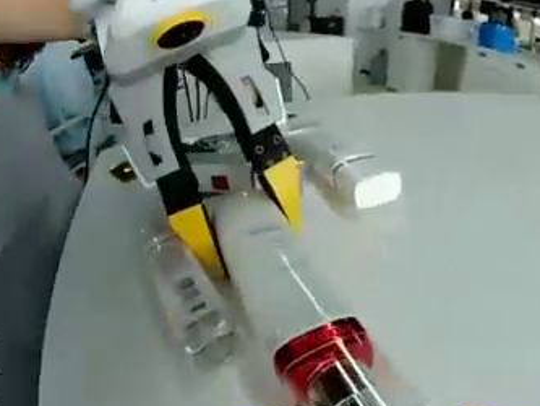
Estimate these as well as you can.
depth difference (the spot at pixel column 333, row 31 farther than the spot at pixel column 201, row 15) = 383.0 cm
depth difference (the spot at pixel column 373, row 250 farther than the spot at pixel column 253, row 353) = 5.3 cm
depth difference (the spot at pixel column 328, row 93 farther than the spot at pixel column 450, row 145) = 171.2 cm
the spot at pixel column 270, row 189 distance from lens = 20.0 cm
